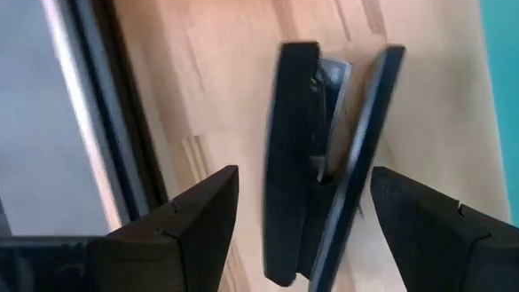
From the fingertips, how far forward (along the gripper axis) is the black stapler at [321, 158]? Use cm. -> 2.5 centimeters
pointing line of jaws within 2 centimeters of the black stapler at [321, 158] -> Yes
